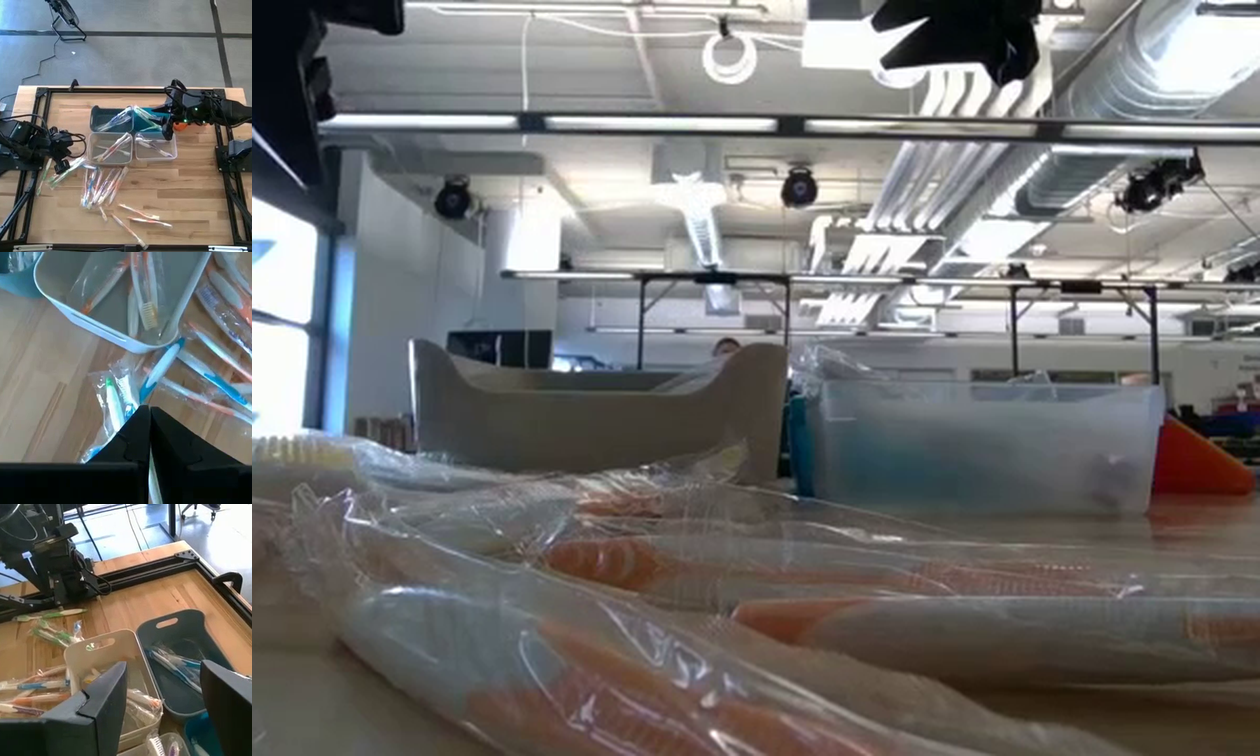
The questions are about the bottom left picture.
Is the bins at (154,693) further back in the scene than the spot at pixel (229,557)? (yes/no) no
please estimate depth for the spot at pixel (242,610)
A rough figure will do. 0.51 meters
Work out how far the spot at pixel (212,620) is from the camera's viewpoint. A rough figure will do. 0.52 meters
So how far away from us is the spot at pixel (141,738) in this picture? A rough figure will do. 0.31 meters
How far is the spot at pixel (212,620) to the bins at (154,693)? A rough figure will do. 0.26 meters
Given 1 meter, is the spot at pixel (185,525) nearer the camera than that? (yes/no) no
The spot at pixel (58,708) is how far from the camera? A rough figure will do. 0.06 meters
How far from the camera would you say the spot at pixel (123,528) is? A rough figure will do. 2.84 meters
